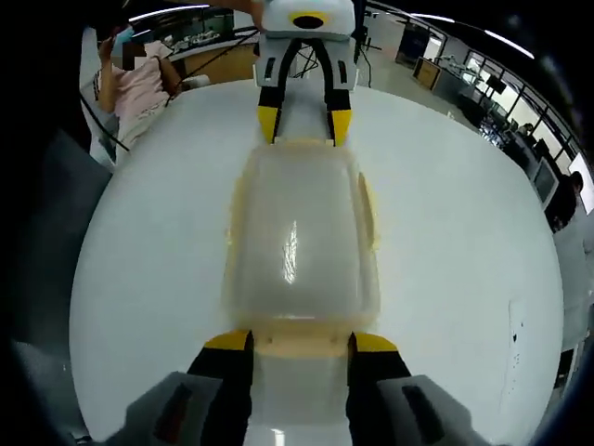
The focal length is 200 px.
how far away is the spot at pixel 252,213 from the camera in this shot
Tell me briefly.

The spot at pixel 252,213 lies at roughly 5.9 in from the camera.

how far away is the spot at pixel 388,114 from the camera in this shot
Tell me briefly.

The spot at pixel 388,114 lies at roughly 10.4 in from the camera.

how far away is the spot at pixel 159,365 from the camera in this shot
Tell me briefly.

The spot at pixel 159,365 lies at roughly 4.0 in from the camera.

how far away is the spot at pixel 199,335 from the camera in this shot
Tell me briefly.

The spot at pixel 199,335 lies at roughly 4.7 in from the camera.

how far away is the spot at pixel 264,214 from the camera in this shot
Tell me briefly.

The spot at pixel 264,214 lies at roughly 5.9 in from the camera.

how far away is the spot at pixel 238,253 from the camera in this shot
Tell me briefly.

The spot at pixel 238,253 lies at roughly 5.4 in from the camera.

